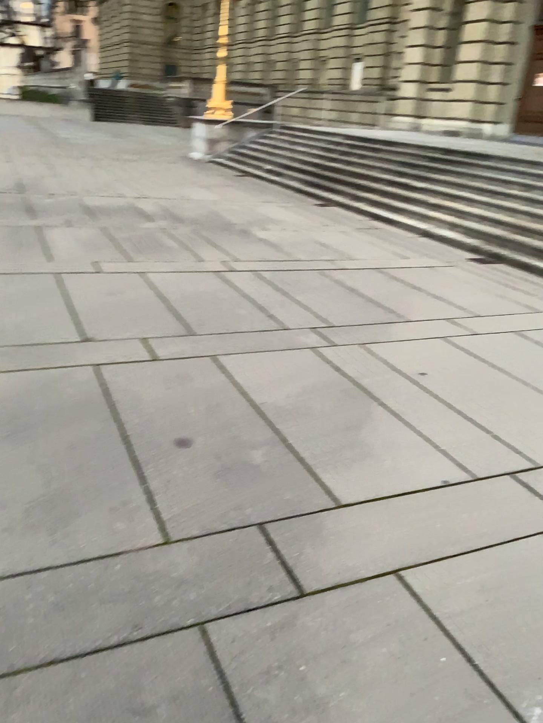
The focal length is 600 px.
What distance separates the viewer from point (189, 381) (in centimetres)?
357

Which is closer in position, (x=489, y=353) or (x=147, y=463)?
(x=147, y=463)

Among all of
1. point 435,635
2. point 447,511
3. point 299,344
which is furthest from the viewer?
point 299,344

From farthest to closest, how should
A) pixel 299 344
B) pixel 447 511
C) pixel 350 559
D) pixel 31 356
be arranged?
pixel 299 344
pixel 31 356
pixel 447 511
pixel 350 559

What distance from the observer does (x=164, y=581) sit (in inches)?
81.1

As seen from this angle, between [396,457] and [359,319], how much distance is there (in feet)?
6.89

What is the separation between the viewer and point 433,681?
179cm

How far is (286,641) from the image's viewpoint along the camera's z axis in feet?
6.15

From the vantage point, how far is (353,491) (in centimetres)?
269

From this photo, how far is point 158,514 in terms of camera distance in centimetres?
239

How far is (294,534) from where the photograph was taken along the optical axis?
2371 millimetres

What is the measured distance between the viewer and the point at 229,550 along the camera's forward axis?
7.34ft

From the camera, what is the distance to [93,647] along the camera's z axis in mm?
1783

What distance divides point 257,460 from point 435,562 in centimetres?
94

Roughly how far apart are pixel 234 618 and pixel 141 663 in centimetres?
33

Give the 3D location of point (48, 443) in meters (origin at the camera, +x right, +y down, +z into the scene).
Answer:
(-1.04, 0.42, 2.79)

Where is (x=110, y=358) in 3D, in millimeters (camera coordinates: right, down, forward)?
(-1002, 32, 3754)

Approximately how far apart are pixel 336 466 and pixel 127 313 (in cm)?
232

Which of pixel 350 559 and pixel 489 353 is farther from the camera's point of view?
pixel 489 353

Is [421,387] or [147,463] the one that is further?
[421,387]

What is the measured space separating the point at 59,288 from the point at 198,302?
113cm

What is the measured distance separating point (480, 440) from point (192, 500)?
1651 mm

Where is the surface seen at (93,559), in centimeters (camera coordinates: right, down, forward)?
(-63, 73, 212)
